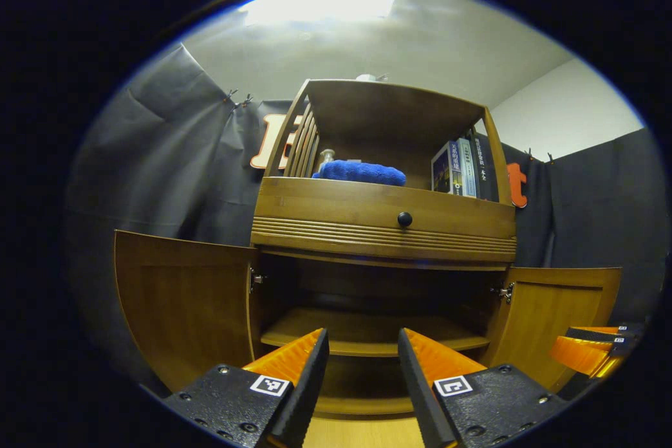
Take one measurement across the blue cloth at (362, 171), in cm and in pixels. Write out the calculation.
Real size ≈ 17.1 cm
Edge pixels: (321, 168), (405, 176)
Size in pixels = √((405 − 321)² + (176 − 168)²) = 84 px
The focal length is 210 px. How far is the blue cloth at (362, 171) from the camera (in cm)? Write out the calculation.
Distance = focal length × real size / size in pixels = 210 × 17.1 / 84 = 42.8 cm
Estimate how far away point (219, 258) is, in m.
0.247
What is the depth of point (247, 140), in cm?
68.8
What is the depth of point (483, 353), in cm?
35.7
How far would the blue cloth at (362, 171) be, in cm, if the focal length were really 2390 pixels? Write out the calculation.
Distance = focal length × real size / size in pixels = 2390 × 17.1 / 84 = 486.5 cm
